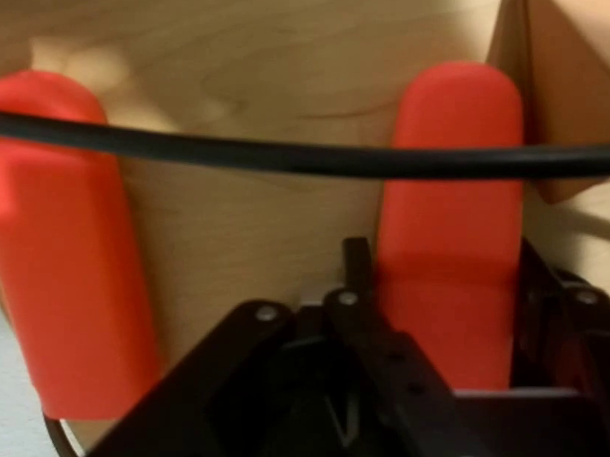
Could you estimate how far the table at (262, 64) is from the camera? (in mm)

About 154 millimeters.

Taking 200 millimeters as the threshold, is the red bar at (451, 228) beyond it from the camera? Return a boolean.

False

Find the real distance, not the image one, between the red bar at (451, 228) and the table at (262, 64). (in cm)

~7.0 centimeters

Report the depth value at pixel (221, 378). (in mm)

That's 98 millimeters.

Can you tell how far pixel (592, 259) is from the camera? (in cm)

Close to 18.4 centimeters.

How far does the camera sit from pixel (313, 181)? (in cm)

Approximately 17.2 centimeters.

